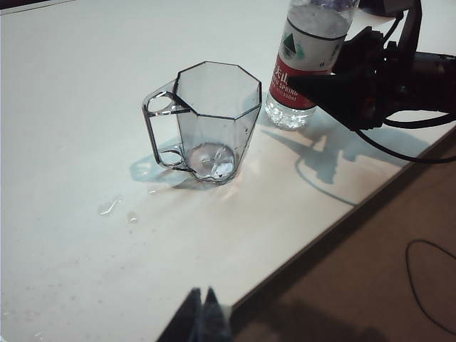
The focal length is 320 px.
Question: The mug at 210,117 — how wide is it in reality?
Answer: 4.0 inches

Question: What's nearer the camera in this picture, the bottle at 306,57 or the mug at 210,117?
Answer: the mug

Question: Calculate the distance from the bottle at 306,57 to the mug at 210,117.
Answer: 5.2 inches

